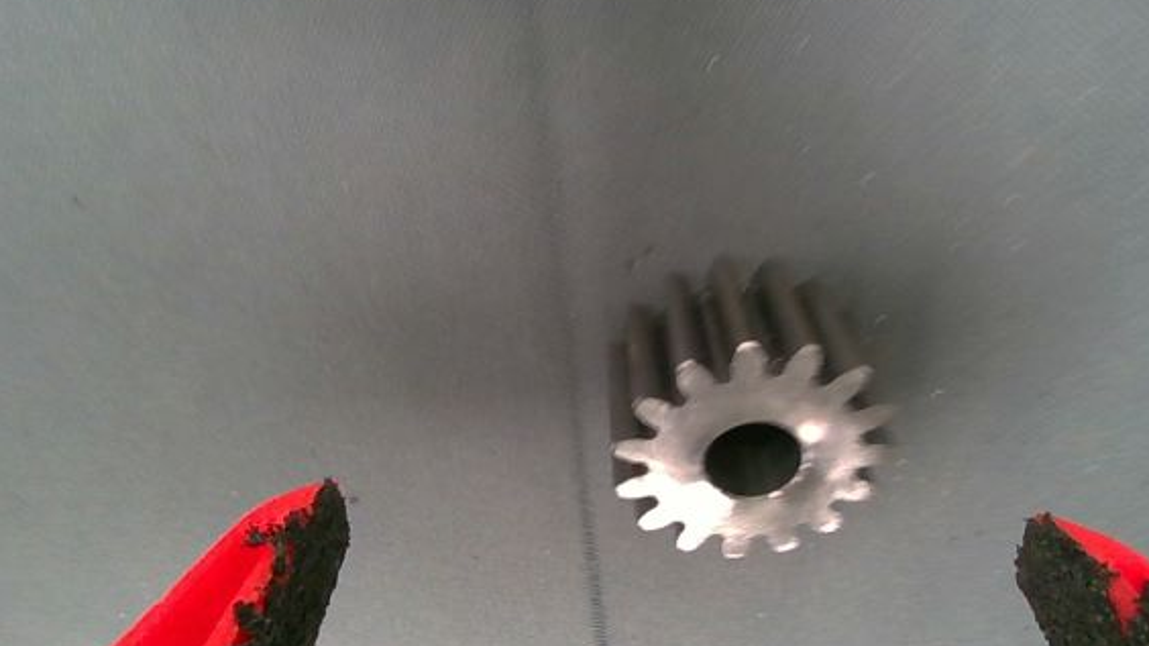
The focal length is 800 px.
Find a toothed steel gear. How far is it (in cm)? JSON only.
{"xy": [746, 378], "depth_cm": 10.6}
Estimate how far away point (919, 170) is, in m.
0.117
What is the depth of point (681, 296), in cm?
12.4
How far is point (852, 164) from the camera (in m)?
0.116
